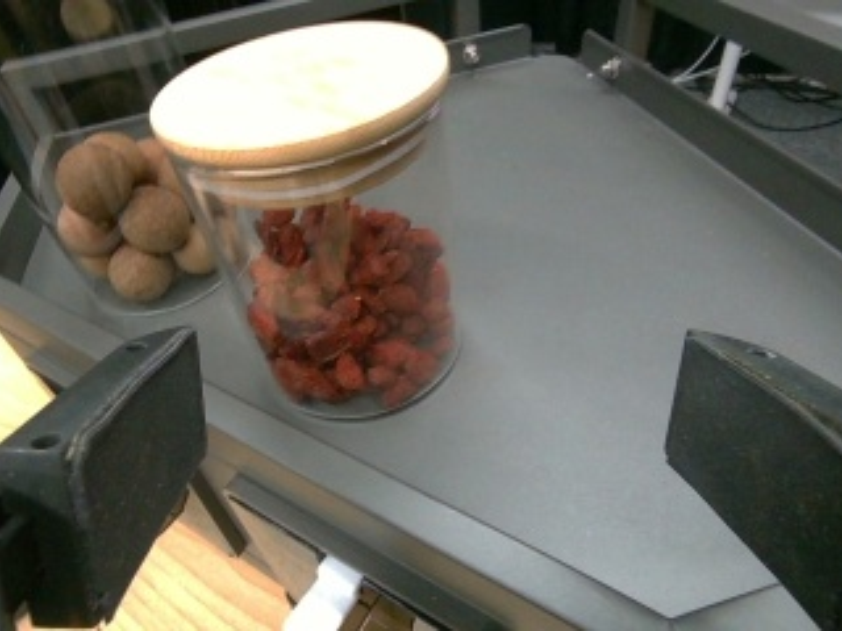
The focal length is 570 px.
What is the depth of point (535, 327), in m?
0.178
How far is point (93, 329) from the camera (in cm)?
17.6
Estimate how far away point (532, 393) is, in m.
0.161
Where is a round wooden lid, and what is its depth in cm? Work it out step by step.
Position in the image: (290, 98)
Endpoints: (151, 126), (445, 67)
Apparent size = sqrt((445 - 151)^2 + (126 - 67)^2) = 300 px
Physical size: about 6.2 cm
Distance = focal length * physical size / apparent size = 570 * 6.2 / 300 = 11.8 cm
